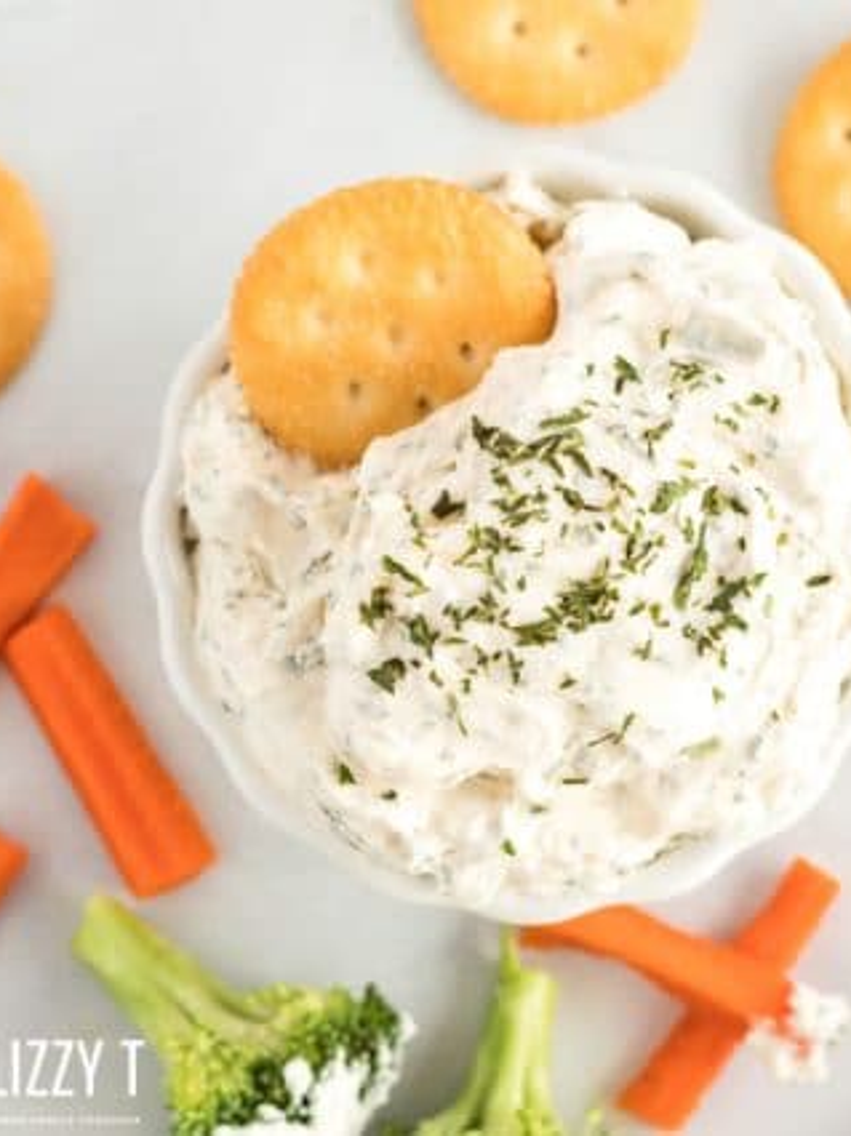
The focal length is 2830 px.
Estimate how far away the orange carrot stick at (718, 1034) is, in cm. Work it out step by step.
Endpoints: (824, 870), (642, 1123)
Actual size: about 5.4 cm
Size in pixels = sqrt((824 - 642)^2 + (1123 - 870)^2) = 312 px
Depth = focal length * actual size / size in pixels = 2830 * 5.4 / 312 = 49.0 cm
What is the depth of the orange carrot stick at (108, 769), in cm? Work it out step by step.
Endpoints: (34, 614), (180, 887)
Actual size: about 5.2 cm
Size in pixels = sqrt((180 - 34)^2 + (887 - 614)^2) = 310 px
Depth = focal length * actual size / size in pixels = 2830 * 5.2 / 310 = 47.5 cm
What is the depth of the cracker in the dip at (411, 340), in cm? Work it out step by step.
Endpoints: (243, 399), (523, 223)
Actual size: about 4.8 cm
Size in pixels = sqrt((523 - 243)^2 + (399 - 223)^2) = 331 px
Depth = focal length * actual size / size in pixels = 2830 * 4.8 / 331 = 41.0 cm
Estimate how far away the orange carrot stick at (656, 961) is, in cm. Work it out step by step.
Endpoints: (525, 929), (778, 1021)
Actual size: about 4.6 cm
Size in pixels = sqrt((778 - 525)^2 + (1021 - 929)^2) = 269 px
Depth = focal length * actual size / size in pixels = 2830 * 4.6 / 269 = 48.4 cm
